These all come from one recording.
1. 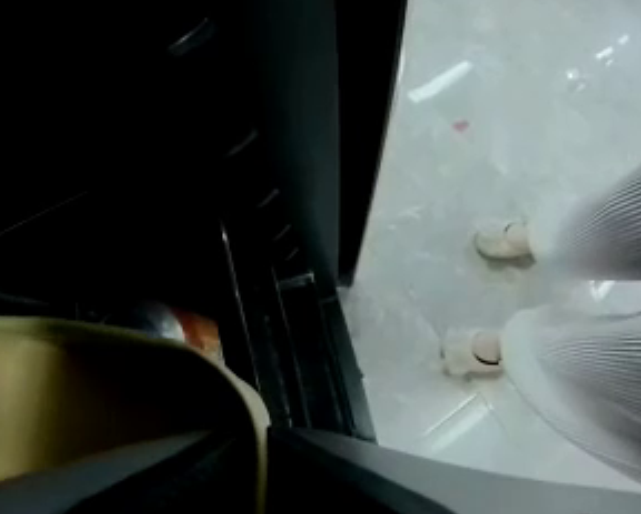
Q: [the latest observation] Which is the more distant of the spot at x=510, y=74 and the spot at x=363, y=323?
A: spot at x=510, y=74
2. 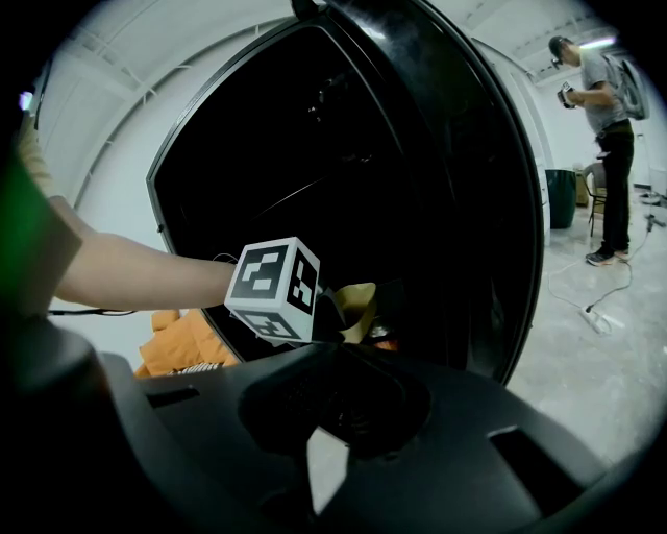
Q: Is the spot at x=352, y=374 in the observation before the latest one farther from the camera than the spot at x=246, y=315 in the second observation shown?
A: yes
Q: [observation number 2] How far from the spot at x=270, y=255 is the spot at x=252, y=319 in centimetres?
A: 5.4
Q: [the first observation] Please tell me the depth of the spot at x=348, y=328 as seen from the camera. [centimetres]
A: 73.7
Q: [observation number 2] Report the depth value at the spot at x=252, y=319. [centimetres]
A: 11.8
